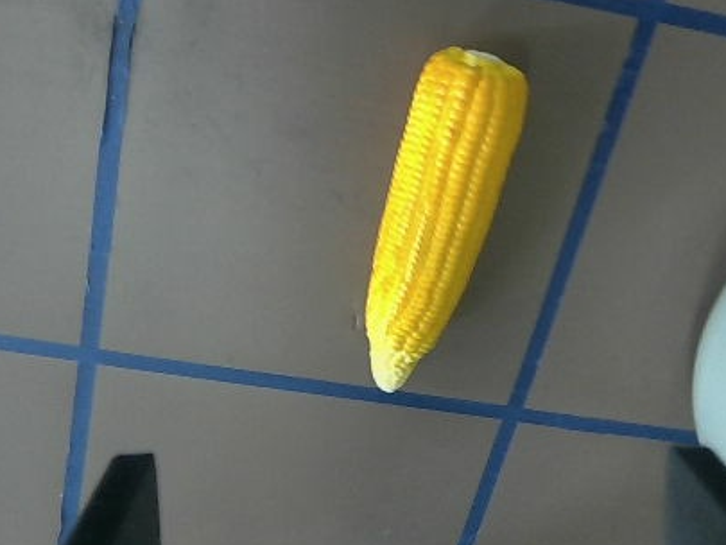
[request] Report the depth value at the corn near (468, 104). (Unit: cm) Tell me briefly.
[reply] The corn near (468, 104) sits 36.5 cm from the camera.
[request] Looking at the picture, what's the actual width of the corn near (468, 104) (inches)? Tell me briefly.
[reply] The real width of the corn near (468, 104) is roughly 1.9 in.
